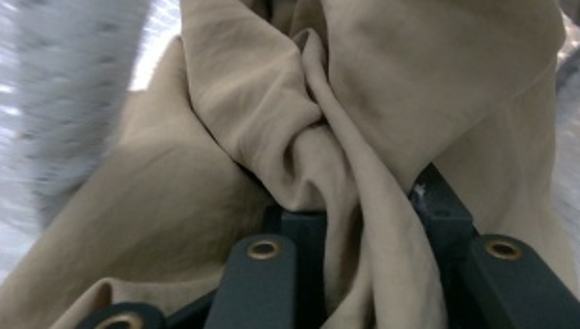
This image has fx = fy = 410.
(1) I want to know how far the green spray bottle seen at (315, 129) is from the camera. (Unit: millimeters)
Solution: no green spray bottle in view
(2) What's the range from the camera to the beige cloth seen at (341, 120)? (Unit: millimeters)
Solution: 80 millimetres
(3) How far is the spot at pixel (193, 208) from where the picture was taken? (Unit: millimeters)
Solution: 91 millimetres
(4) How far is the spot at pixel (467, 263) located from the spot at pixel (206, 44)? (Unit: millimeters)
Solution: 74 millimetres
